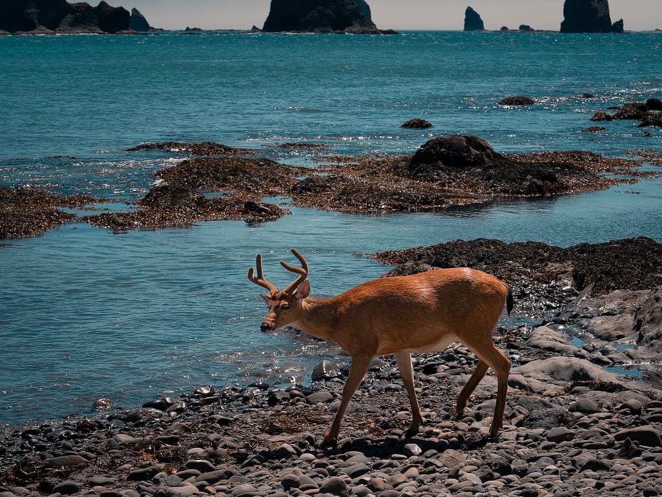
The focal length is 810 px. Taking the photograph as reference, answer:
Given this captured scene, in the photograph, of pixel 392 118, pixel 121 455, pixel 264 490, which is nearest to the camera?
pixel 264 490

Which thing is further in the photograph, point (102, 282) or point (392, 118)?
point (392, 118)

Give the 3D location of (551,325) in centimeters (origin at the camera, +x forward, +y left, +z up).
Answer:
(1305, -354, -124)

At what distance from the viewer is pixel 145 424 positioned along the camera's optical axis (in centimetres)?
982

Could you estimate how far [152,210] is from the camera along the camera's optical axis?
21.8 meters

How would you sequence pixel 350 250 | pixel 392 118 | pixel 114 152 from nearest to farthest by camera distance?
1. pixel 350 250
2. pixel 114 152
3. pixel 392 118

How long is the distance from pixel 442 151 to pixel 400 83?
51986 mm

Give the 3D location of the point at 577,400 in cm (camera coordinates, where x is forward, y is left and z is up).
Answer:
(909, -275, -169)

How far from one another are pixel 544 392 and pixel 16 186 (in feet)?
65.2

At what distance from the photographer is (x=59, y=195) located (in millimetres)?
23984

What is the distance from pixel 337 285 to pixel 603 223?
28.0ft

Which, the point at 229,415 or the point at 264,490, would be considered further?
the point at 229,415

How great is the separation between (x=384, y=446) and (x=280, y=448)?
1.09 m

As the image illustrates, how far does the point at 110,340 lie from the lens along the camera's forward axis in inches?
507

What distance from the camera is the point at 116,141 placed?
3644 centimetres

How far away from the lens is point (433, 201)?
916 inches

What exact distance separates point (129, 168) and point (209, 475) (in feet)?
72.2

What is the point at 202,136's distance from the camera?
38500mm

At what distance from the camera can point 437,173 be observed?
26.7 meters

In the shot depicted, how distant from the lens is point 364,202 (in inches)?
906

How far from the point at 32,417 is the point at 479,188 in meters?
17.8

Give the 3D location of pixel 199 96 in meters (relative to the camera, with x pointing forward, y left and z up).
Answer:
(61.56, 9.94, 11.50)

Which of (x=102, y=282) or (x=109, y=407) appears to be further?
(x=102, y=282)
